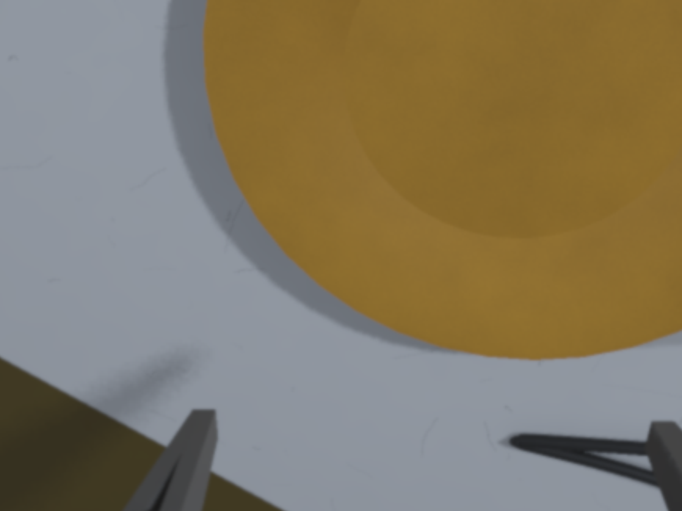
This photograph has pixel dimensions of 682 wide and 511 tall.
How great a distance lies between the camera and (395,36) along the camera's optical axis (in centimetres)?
20.5

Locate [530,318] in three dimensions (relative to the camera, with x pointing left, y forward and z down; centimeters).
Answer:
(-6.0, 23.3, 2.0)

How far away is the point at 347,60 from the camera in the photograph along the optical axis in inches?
8.35

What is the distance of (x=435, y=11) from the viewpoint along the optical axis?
7.80 inches

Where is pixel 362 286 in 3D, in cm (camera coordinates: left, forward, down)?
(-0.7, 24.1, 1.0)

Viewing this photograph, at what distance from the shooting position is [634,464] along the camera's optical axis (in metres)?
0.273

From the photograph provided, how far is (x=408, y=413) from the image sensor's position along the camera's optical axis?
11.35 inches

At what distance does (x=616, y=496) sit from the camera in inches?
11.19

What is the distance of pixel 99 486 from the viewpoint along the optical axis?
0.369m

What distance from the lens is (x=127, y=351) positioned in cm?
31.0

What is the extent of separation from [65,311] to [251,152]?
130mm

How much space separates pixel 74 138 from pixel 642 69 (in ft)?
0.601
